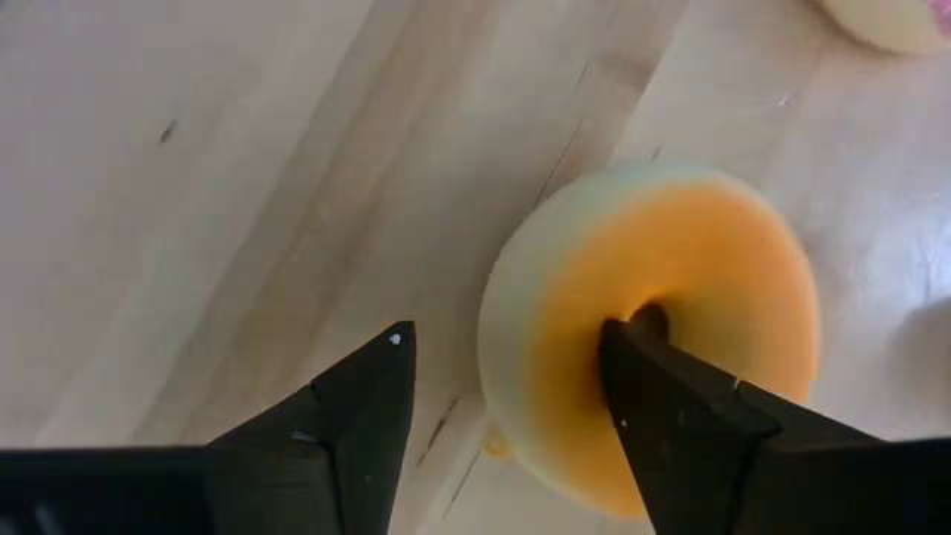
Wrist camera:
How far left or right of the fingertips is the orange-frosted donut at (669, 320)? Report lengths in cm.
3.5cm to the right
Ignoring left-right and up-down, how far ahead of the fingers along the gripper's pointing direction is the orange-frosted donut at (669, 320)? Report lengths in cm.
approximately 0.5cm
